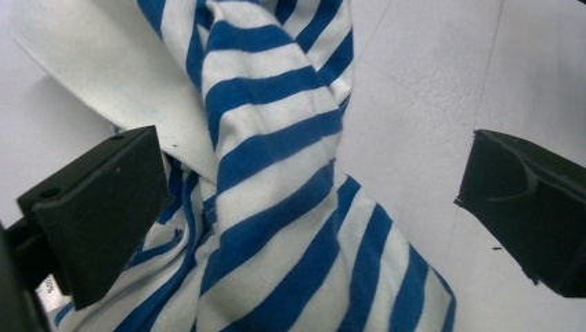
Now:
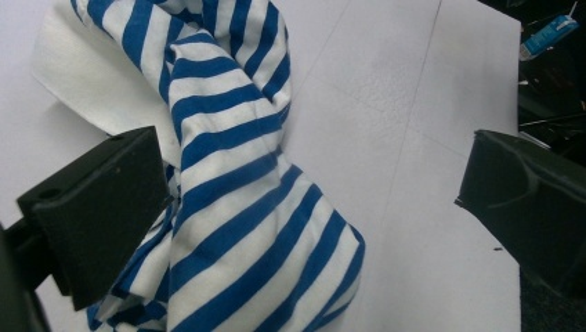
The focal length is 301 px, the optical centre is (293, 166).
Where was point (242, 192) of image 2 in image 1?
[300, 224]
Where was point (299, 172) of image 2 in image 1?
[356, 186]
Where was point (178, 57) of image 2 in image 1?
[218, 19]
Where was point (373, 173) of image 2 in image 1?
[437, 187]
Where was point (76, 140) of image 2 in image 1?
[71, 127]
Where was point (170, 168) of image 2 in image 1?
[193, 174]
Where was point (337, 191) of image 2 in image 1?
[396, 209]
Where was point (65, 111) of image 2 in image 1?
[56, 88]
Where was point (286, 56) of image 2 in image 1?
[351, 32]
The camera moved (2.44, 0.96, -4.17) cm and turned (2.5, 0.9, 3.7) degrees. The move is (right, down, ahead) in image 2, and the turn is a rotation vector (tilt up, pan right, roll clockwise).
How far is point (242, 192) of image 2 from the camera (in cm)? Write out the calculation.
Match in image 1: (300, 224)
Lens distortion: small
Corrected for the turn = (300, 224) rotated by (-2.5, -0.9, -3.7) degrees = (300, 237)
Disparity in x = 300 − 242 = 58 px
Pixels from centre = 300 − 293 = 7 px
Depth = (focal length × move right − pixels from centre × move ahead) ÷ disparity = (301 × 2.44 − 7 × (-4.17)) ÷ 58 = (734.44 − (-29.19)) ÷ 58 = 763.63 ÷ 58 = 13.2 cm
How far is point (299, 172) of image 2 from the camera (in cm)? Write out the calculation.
Match in image 1: (356, 186)
Lens distortion: small
Corrected for the turn = (356, 186) rotated by (-2.5, -0.9, -3.7) degrees = (353, 195)
Disparity in x = 353 − 299 = 54 px
Pixels from centre = 353 − 293 = 60 px
Depth = (focal length × move right − pixels from centre × move ahead) ÷ disparity = (301 × 2.44 − 60 × (-4.17)) ÷ 54 = (734.44 − (-250.2)) ÷ 54 = 984.64 ÷ 54 = 18.2 cm
